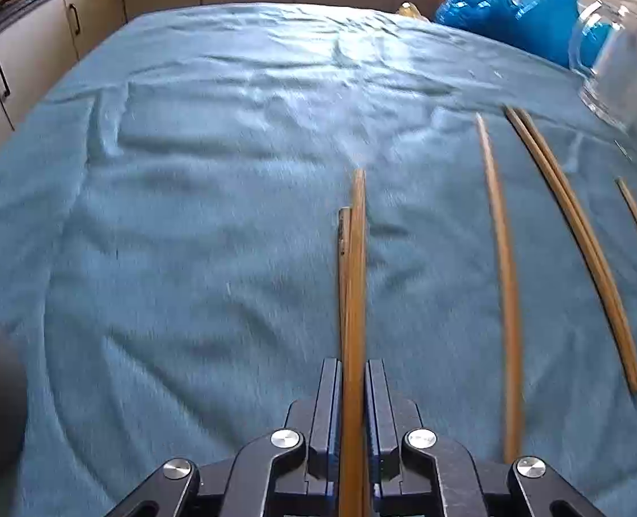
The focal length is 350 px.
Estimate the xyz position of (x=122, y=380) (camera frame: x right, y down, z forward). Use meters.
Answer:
(-0.079, 0.047, 0.118)

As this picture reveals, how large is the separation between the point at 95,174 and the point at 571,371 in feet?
0.929

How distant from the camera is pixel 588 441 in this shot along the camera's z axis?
110 millimetres

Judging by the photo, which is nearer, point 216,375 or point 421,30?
point 216,375

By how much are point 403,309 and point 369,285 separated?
0.018 m

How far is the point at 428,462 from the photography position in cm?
6.6

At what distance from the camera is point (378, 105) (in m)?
0.231

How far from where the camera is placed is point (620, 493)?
0.092 m

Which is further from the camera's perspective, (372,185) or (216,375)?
(372,185)

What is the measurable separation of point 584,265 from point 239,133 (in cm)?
22.5

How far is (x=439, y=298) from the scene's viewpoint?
0.488 feet

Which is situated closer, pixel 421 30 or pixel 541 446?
pixel 541 446

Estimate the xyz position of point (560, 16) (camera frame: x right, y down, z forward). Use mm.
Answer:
(407, -442, 397)

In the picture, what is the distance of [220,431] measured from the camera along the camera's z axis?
0.368 ft

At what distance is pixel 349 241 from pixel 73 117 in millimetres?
247

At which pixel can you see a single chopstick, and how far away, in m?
[503, 263], 0.163 m

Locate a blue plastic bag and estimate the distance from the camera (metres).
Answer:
[506, 11], 0.471 metres

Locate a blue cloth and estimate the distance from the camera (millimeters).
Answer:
(185, 217), 165 millimeters

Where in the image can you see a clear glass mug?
[615, 62]

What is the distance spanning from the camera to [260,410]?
0.387 feet

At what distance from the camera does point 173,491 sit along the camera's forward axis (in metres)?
0.057
